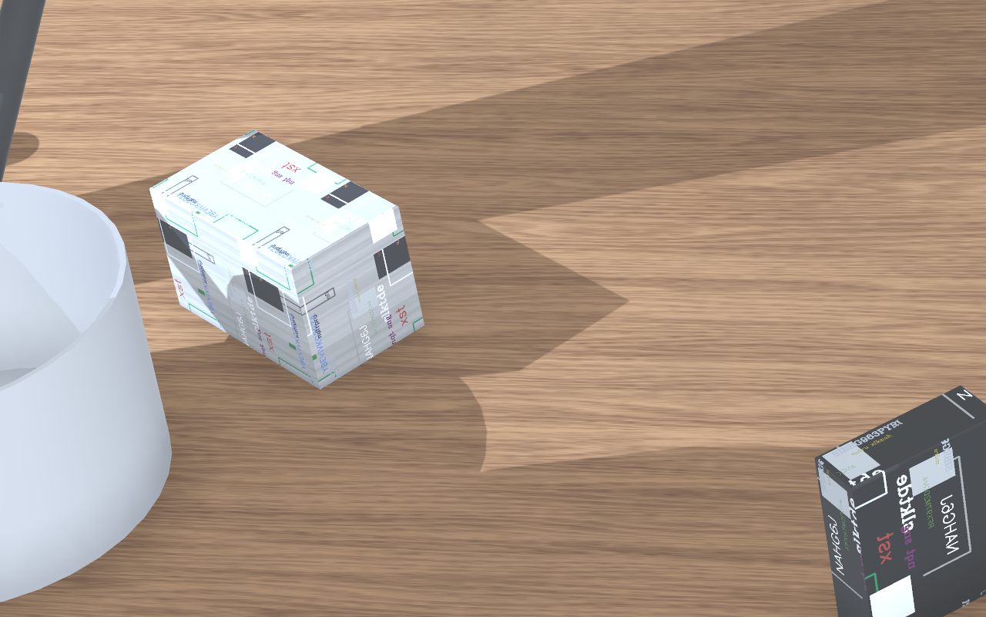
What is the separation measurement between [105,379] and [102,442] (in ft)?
0.10

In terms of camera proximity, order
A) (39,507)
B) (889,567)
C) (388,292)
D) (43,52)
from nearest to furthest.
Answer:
(889,567)
(39,507)
(388,292)
(43,52)

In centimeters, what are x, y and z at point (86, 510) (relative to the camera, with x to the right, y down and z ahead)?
(-19.3, 9.6, 177.2)

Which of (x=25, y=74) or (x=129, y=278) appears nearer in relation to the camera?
(x=129, y=278)

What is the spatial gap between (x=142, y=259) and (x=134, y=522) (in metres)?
0.24

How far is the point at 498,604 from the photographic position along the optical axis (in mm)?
1709

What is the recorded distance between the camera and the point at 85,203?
183.4 cm

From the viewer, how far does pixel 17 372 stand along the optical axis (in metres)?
1.92

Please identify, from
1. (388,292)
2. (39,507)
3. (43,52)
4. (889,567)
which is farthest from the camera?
(43,52)

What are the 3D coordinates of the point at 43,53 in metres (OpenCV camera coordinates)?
(-0.265, -0.150, 2.203)

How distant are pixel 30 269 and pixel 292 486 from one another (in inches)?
7.46

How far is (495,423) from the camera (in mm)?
1824

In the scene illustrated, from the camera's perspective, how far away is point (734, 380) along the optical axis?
5.969 feet

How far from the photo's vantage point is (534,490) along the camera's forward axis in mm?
1774

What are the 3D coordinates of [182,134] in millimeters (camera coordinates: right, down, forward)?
(-174, -98, 2100)

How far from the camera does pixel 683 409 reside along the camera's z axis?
5.930 feet

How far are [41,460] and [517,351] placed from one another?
10.31 inches

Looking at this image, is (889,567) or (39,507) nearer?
(889,567)

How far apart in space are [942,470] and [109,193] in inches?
24.53

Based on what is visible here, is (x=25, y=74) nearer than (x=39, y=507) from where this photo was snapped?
No

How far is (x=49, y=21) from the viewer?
7.328 ft

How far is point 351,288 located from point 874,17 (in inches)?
15.25

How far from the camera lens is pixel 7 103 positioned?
191.3 centimetres
